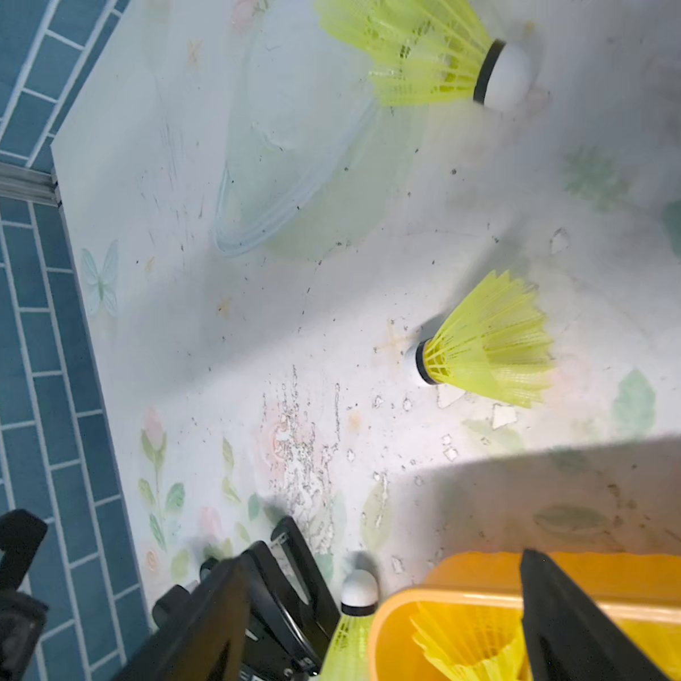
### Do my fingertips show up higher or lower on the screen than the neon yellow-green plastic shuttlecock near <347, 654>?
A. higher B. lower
A

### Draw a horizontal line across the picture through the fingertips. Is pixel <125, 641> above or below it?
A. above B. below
B

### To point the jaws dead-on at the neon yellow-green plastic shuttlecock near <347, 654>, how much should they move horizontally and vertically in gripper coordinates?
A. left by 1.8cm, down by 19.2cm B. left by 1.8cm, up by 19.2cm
A

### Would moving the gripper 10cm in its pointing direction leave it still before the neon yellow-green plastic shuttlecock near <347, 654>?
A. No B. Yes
A

